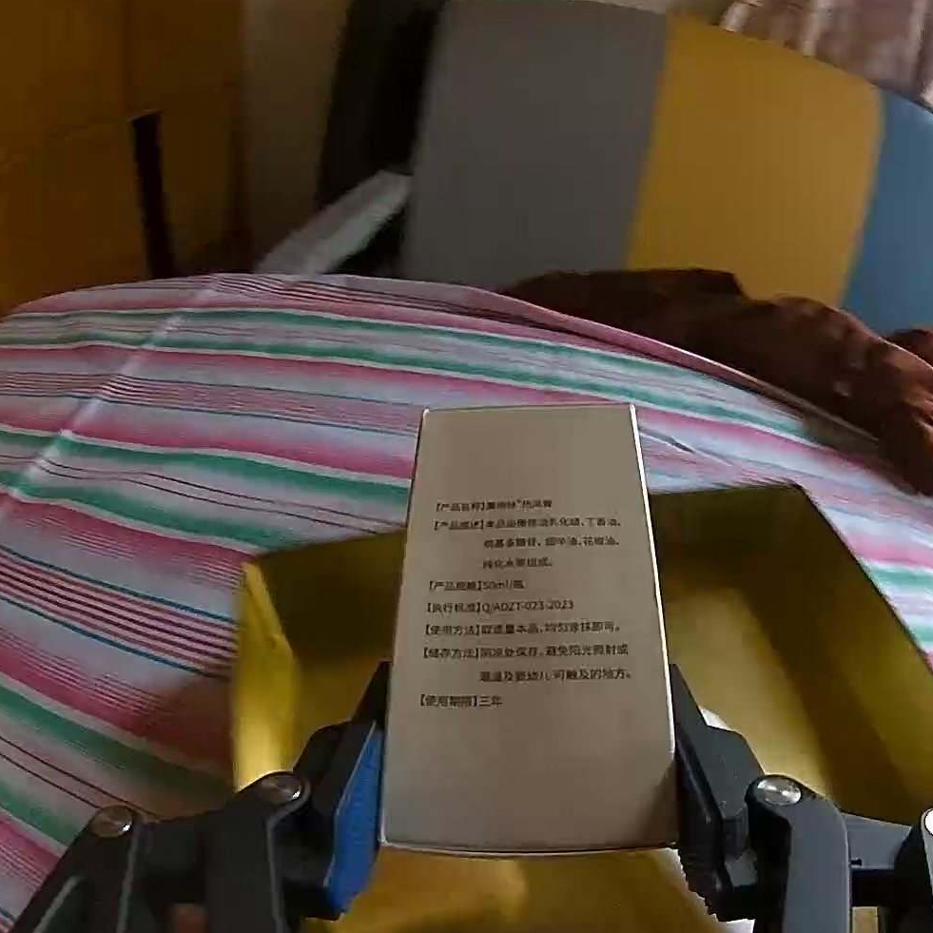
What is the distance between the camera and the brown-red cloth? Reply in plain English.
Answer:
From where the picture was taken, the brown-red cloth is about 38.9 cm away.
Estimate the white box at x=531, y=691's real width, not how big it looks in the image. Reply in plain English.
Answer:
The white box at x=531, y=691 is roughly 4.8 cm across.
